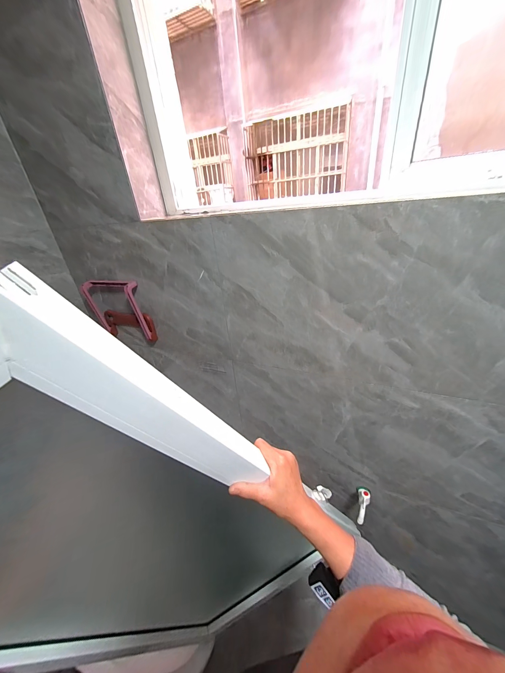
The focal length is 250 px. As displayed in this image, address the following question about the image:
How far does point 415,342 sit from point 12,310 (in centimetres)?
63.5

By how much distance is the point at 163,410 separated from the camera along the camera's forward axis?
0.783 ft

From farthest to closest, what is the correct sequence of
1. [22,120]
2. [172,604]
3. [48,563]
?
[172,604]
[22,120]
[48,563]

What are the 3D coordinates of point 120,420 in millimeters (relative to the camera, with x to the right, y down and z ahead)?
(-121, 77, 230)

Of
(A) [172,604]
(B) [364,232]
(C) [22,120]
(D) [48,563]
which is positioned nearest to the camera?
(B) [364,232]

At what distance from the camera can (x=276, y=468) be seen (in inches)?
14.90

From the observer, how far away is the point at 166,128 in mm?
676

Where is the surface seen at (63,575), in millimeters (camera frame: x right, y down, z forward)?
(-441, 558, 585)

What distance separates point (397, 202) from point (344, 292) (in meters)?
0.183

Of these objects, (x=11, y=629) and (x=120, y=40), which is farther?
(x=120, y=40)

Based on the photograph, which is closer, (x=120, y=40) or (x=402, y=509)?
(x=120, y=40)

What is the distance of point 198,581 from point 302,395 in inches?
31.11

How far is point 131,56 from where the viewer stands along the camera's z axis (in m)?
0.584

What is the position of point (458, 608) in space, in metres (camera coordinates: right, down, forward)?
(0.753, 0.995, 0.914)

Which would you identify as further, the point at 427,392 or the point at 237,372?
the point at 237,372

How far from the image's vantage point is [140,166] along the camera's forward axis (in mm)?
647

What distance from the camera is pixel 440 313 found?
49.7cm

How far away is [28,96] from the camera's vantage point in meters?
0.629

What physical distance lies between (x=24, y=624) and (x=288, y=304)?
0.882 metres

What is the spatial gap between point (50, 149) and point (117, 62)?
27.9 centimetres

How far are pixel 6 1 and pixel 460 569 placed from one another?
6.456 feet

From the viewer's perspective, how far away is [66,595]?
23.48 inches

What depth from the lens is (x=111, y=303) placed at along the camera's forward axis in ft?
2.853
